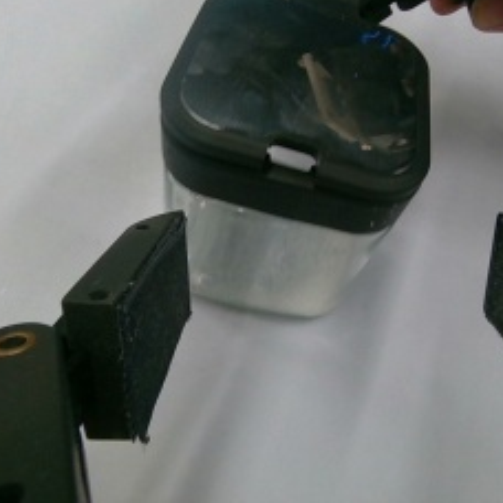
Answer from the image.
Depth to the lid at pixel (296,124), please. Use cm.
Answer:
Approximately 12.6 centimeters
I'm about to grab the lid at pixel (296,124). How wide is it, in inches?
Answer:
Approximately 2.9 inches
